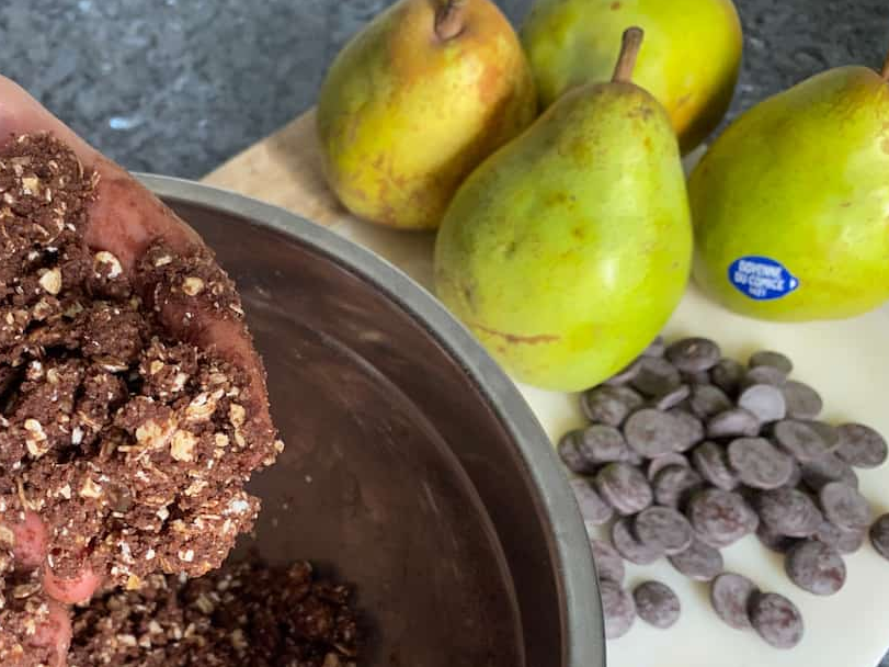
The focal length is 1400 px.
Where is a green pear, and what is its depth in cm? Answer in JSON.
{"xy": [571, 236], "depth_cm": 40.3}
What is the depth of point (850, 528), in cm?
41.7
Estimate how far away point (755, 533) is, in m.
0.43
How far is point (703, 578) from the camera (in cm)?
41.9
